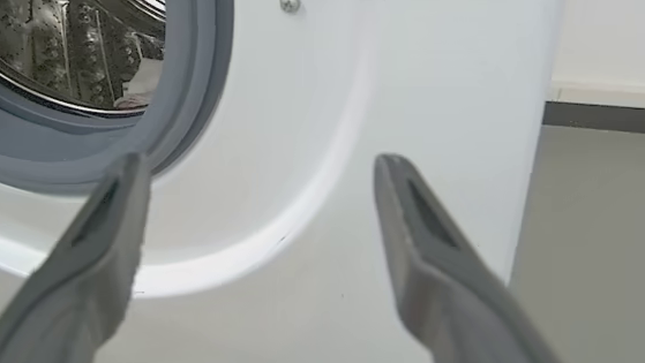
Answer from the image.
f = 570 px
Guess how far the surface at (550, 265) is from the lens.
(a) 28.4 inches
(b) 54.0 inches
(a)
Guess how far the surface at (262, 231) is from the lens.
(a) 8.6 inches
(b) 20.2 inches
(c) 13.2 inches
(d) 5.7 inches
(c)
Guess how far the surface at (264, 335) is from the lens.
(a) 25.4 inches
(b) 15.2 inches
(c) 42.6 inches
(b)
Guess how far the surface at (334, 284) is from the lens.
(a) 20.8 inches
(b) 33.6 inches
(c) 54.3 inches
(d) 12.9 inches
(d)
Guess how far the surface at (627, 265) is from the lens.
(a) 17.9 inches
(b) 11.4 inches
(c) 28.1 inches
(c)
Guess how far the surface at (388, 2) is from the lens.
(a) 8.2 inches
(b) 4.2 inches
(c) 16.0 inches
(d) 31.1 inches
(a)
